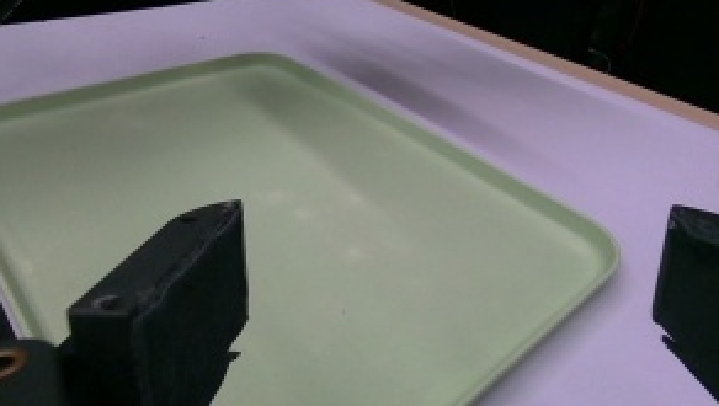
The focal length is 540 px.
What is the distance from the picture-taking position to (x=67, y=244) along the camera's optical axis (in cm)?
29.6

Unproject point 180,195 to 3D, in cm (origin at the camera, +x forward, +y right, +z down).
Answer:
(33.3, -10.8, -0.5)

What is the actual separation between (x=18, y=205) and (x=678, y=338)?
345 millimetres

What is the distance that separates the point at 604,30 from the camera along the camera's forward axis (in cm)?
189.7

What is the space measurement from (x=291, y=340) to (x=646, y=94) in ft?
1.513

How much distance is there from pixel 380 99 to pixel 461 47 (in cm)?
17.4

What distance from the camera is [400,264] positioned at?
28.6 cm

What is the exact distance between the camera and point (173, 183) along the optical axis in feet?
1.129

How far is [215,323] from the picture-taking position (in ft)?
0.285

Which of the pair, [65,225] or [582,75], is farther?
[582,75]

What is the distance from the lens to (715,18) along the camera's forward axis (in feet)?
4.733

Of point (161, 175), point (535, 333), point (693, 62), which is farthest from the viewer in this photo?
point (693, 62)

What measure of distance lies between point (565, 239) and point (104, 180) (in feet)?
0.930

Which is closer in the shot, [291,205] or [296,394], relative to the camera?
[296,394]

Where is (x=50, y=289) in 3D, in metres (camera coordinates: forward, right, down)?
(0.270, -0.149, 0.042)

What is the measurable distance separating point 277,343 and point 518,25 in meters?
2.097

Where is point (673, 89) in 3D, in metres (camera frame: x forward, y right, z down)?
(1.634, 1.009, -0.364)

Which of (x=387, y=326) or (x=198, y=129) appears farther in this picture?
(x=198, y=129)

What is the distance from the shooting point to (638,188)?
362 millimetres

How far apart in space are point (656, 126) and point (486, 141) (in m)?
0.161

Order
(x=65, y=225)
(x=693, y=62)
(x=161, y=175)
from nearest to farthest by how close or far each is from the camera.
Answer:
(x=65, y=225)
(x=161, y=175)
(x=693, y=62)

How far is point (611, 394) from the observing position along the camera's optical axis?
227mm

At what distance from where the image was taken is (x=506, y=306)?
10.39 inches
